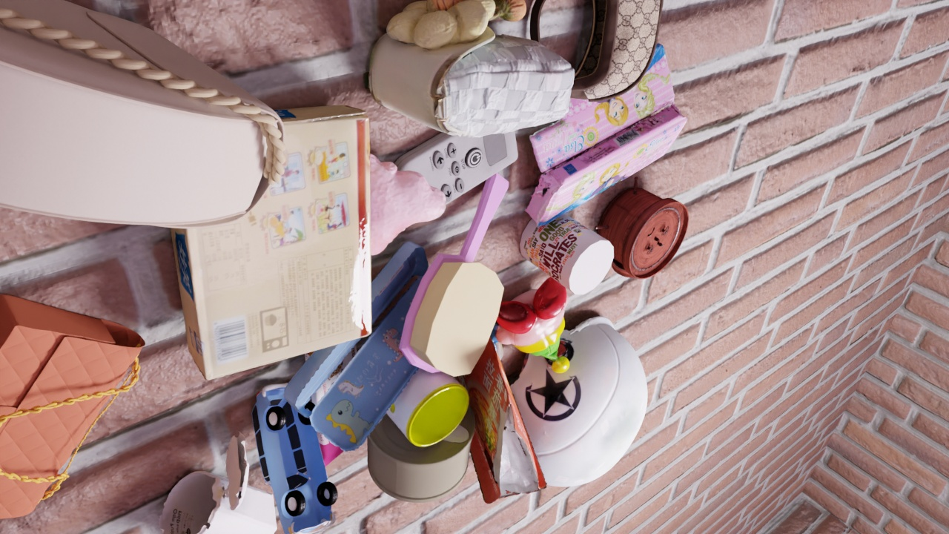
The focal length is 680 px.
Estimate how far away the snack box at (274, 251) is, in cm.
56.7
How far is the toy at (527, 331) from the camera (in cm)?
89.5
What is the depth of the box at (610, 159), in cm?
80.9
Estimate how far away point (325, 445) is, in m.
0.748
